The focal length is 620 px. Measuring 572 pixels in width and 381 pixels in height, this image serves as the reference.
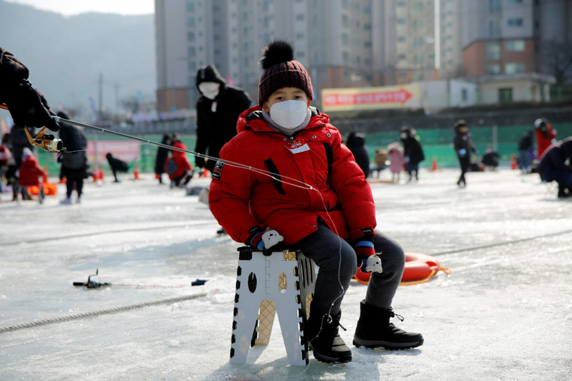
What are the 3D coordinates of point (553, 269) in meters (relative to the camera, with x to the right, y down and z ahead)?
(1.96, 0.58, 4.54)

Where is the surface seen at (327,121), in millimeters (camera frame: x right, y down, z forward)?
(194, -327, 2918)

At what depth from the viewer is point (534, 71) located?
66312 millimetres

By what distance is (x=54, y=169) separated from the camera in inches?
960

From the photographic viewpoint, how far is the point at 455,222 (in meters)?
7.64

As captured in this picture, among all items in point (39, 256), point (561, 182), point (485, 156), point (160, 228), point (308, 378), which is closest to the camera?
point (308, 378)

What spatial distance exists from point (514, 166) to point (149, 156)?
15.5 metres

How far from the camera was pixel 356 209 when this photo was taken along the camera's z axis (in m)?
2.71

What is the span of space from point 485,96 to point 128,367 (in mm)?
48121

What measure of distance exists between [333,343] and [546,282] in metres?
2.13

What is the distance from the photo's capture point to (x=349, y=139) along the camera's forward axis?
13422 millimetres

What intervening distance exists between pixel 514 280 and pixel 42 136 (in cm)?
312

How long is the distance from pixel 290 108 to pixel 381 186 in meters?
14.0

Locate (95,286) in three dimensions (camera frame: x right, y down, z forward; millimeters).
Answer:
(-1308, 658, 4246)

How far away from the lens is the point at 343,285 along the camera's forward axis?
263cm

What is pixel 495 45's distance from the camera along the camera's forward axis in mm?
67062

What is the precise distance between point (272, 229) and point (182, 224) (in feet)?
18.4

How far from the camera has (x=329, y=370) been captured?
99.7 inches

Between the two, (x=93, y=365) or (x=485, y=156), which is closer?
(x=93, y=365)

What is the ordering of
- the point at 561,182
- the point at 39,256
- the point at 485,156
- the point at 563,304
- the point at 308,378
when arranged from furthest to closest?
the point at 485,156 → the point at 561,182 → the point at 39,256 → the point at 563,304 → the point at 308,378

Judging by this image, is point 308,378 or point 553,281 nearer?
point 308,378

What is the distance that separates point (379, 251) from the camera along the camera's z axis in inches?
109
